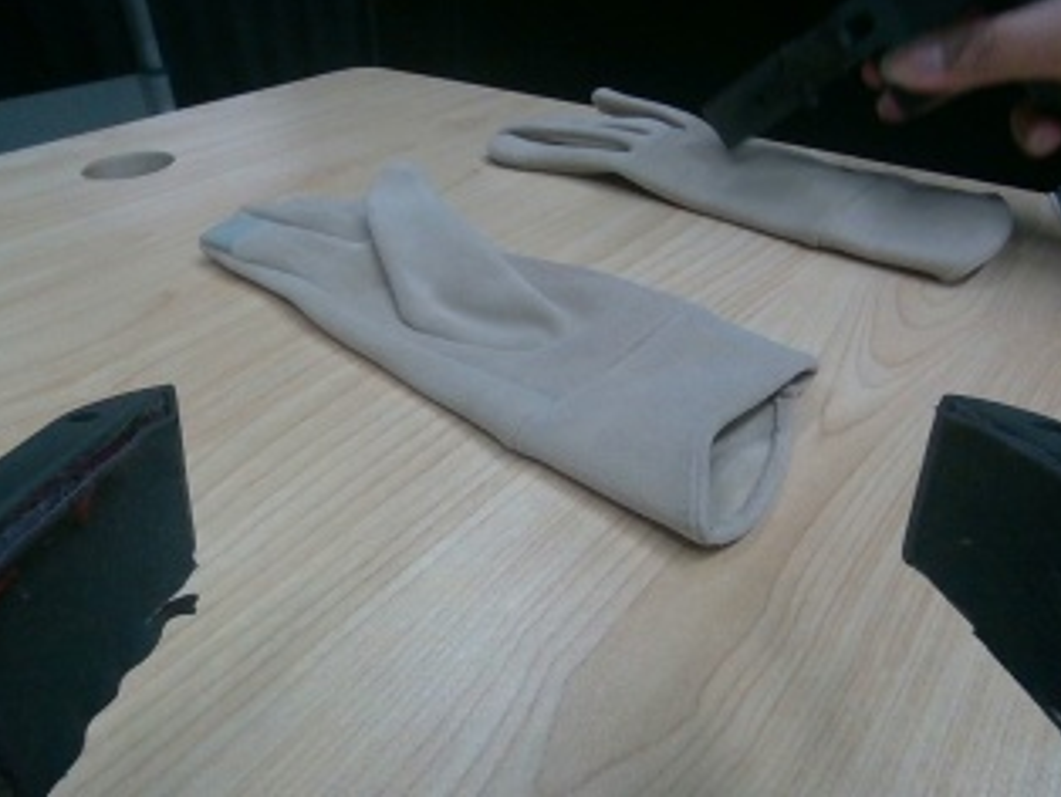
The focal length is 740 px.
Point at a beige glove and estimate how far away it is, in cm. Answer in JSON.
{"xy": [930, 231], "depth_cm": 29.2}
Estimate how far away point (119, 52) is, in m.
1.170
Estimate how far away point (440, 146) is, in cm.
42.3
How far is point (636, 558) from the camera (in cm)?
17.0
